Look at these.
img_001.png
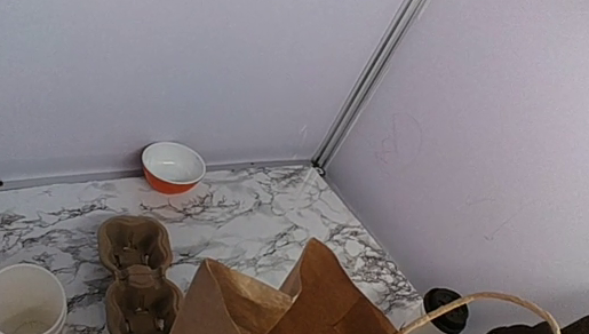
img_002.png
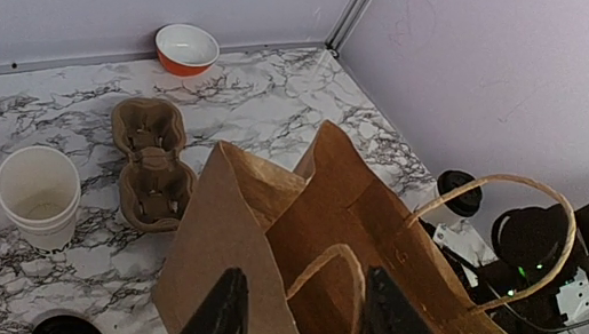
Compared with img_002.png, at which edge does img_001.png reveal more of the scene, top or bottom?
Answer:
top
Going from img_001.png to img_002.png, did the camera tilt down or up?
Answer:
down
